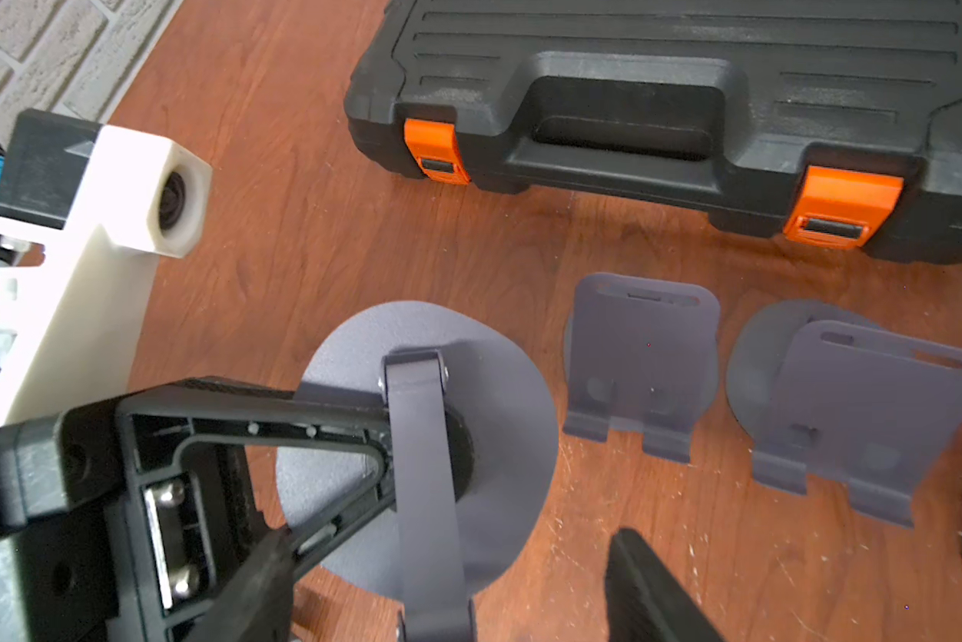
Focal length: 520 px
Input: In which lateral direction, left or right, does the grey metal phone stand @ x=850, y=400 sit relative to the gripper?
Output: Right.
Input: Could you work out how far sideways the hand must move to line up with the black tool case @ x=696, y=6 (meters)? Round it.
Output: Something like 0.13 m right.
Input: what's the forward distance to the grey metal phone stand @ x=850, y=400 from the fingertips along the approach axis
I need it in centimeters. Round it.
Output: 10 cm more.
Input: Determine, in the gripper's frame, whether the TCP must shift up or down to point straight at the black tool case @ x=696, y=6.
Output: You'd move up.
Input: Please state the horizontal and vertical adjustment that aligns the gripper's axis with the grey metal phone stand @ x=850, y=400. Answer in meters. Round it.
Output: Go 0.16 m right and 0.05 m down.
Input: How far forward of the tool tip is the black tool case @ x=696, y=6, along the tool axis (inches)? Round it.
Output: About 10 in, forward only.
